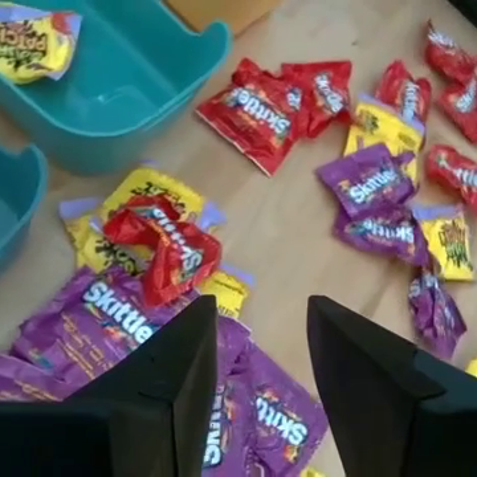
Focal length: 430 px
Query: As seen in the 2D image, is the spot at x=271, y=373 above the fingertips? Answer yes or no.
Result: No.
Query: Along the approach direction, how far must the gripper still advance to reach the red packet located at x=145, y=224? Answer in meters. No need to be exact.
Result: Approx. 0.16 m.
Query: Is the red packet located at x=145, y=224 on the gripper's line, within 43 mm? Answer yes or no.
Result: No.
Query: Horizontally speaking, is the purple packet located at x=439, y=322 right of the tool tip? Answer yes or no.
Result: Yes.
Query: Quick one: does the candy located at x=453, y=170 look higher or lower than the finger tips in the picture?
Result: In the picture, the candy located at x=453, y=170 appears higher than the finger tips.
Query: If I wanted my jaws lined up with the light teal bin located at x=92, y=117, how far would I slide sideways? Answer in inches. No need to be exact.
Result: 4 in left or so.
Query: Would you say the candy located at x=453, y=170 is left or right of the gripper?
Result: It's right for the candy located at x=453, y=170.
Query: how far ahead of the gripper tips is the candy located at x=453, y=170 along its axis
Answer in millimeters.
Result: The candy located at x=453, y=170 is 325 mm ahead.
